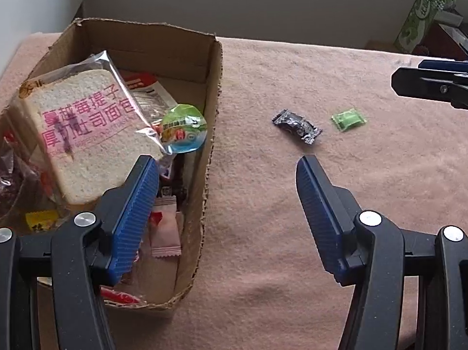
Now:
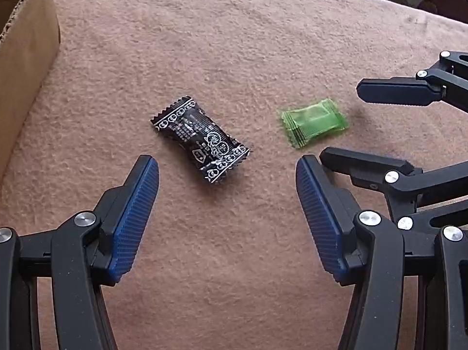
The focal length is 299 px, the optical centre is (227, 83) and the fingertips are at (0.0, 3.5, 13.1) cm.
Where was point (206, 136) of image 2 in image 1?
[301, 124]
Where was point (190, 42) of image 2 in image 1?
[279, 83]
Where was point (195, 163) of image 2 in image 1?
[298, 137]
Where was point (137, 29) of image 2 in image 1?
[249, 77]
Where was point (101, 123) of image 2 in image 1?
[247, 122]
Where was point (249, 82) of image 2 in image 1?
[313, 102]
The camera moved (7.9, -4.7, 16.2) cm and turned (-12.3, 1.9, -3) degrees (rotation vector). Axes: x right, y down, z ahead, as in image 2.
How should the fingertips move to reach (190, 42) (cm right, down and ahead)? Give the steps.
In image 1: (279, 83)
Lens distortion: small
With the camera's turn undone = (279, 83) rotated by (12.3, -1.9, 3) degrees = (271, 21)
Shift in x = 271 − 190 = 81 px
Pixels from centre = 271 − 227 = 44 px
Depth = (focal length × move right − pixels from centre × move ahead) / shift = (299 × 7.9 − 44 × 16.2) / 81 = (2362.1 − 712.8) / 81 = 1649.3 / 81 = 20.4 cm
Right of the camera = (x − centre x) × depth / focal length = (190 − 227) × 20.4 / 299 = -2.5 cm
Down from the camera = (y − centre y) × depth / focal length = (42 − 83) × 20.4 / 299 = -2.8 cm
From the fingertips = (right, down, depth) − fingertips = (-2.5, -2.8, 20.4) − (0.0, 3.5, 13.1) = (-2.5, -6.3, 7.3) cm
Would closing now pinch that exact spot? no
